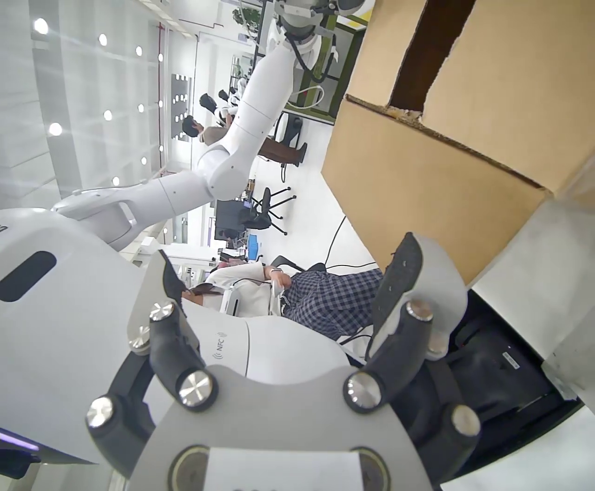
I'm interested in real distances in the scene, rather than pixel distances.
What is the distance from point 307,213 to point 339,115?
2367 millimetres

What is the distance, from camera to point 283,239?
11.424 ft

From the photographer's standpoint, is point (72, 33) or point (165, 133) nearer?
point (72, 33)

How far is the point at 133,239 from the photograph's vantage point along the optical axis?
0.468 m

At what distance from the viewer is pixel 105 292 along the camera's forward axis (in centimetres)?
24.9

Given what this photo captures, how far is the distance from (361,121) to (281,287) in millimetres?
871

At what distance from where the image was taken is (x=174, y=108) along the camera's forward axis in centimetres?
579.9

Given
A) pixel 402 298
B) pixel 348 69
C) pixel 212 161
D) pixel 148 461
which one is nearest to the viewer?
pixel 148 461

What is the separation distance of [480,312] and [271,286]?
796mm

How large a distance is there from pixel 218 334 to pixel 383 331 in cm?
28.3

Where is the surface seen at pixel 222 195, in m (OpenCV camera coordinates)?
(-0.163, -0.096, 0.532)

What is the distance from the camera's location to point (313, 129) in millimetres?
2713

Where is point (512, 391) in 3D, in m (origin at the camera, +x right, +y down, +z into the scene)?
(0.502, 0.348, 0.428)

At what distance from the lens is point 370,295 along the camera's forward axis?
72.8 centimetres

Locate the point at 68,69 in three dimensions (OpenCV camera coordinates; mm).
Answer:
(-3873, -2910, 3432)

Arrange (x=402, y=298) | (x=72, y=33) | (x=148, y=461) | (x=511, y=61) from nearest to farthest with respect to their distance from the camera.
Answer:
(x=148, y=461) < (x=402, y=298) < (x=511, y=61) < (x=72, y=33)

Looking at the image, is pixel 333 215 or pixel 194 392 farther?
pixel 333 215

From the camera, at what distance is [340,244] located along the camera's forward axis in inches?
75.82

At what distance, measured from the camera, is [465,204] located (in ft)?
0.457

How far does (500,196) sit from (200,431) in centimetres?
17.4

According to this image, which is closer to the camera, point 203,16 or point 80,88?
point 80,88

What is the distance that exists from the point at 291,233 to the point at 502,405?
110.91 inches

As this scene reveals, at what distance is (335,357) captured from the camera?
1.110ft
